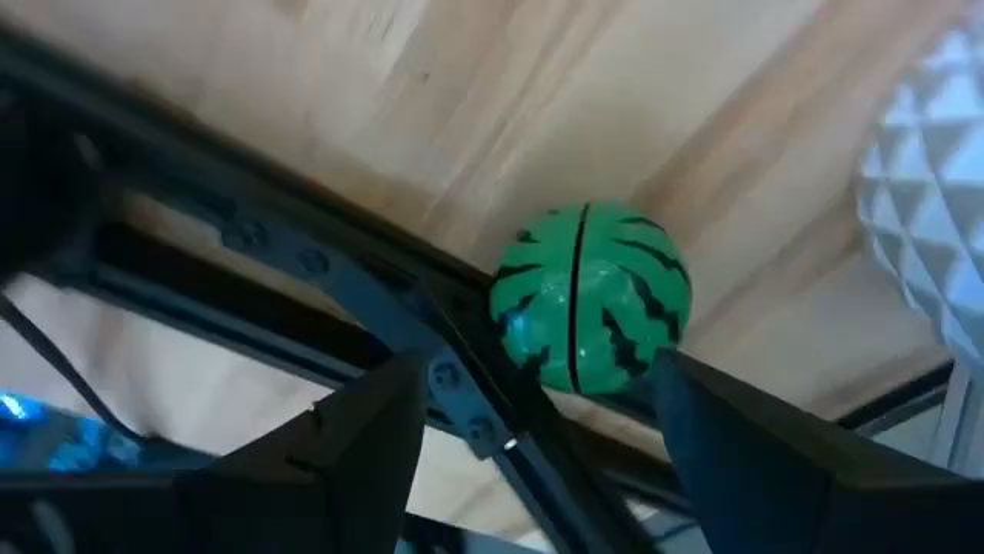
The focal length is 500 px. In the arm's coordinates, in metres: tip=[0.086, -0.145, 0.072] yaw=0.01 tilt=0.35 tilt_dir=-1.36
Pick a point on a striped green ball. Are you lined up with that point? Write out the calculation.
Striped green ball: at (592, 300)
Going straight down, the gripper lands at: (520, 250)
Offset right in the image ≈ 0.017 m
Offset up in the image ≈ -0.004 m
Image right, in the arm's axes = (cos(yaw), sin(yaw)) = (cos(0.01), sin(0.01)) = (1.000, 0.010)
Image up, in the arm's axes = (-sin(yaw), cos(yaw)) = (-0.010, 1.000)
Move = offset right · image right + offset up · image up = 0.017 · (1.000, 0.010) + (-0.004) · (-0.010, 1.000) = (0.017, -0.004) m
Goal = tip + move = (0.086, -0.145) + (0.017, -0.004) = (0.103, -0.149) m
Distance to move = √(0.017² + (-0.004)²) = 0.017 m
Lined up (within 0.02 m)? 0.017 < 0.02, so yes
